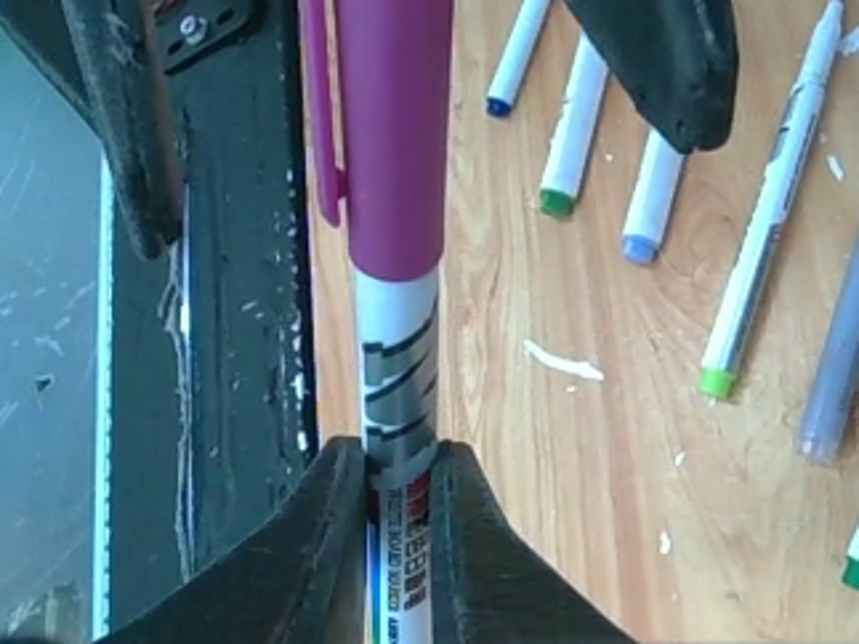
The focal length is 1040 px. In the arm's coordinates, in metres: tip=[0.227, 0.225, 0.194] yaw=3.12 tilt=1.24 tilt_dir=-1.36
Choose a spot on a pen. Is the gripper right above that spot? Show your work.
Pen: at (397, 395)
Going straight down, the gripper lands at: (777, 566)
Gap right in the image ≈ 0.014 m (measured parallel to the ground, though from here the point appears left of the landing spot)
Gap up in the image ≈ 0.005 m
Image right, in the arm's axes = (cos(yaw), sin(yaw)) = (cos(3.12), sin(3.12)) = (-1.000, 0.022)
Image up, in the arm's axes = (-sin(yaw), cos(yaw)) = (-0.022, -1.000)
Move = gap right · image right + gap up · image up = 0.014 · (-1.000, 0.022) + 0.005 · (-0.022, -1.000) = (-0.014, -0.005) m
New position = tip + move = (0.227, 0.225) + (-0.014, -0.005) = (0.213, 0.220) m
Distance to move = √((-0.014)² + (-0.005)²) = 0.015 m
Lined up (within 0.02 m)? 0.015 < 0.02, so yes
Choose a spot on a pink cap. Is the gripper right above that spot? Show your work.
Pink cap: at (397, 75)
Going straight down, the gripper lands at: (777, 566)
Gap right in the image ≈ 0.035 m (measured parallel to the ground, though from here the point appears left of the landing spot)
Gap up in the image ≈ 0.027 m
Image right, in the arm's axes = (cos(yaw), sin(yaw)) = (cos(3.12), sin(3.12)) = (-1.000, 0.022)
Image up, in the arm's axes = (-sin(yaw), cos(yaw)) = (-0.022, -1.000)
Move = gap right · image right + gap up · image up = 0.035 · (-1.000, 0.022) + 0.027 · (-0.022, -1.000) = (-0.036, -0.026) m
New position = tip + move = (0.227, 0.225) + (-0.036, -0.026) = (0.191, 0.199) m
Distance to move = √((-0.036)² + (-0.026)²) = 0.044 m
Lined up (within 0.02 m)? 0.044 ≥ 0.02, so no
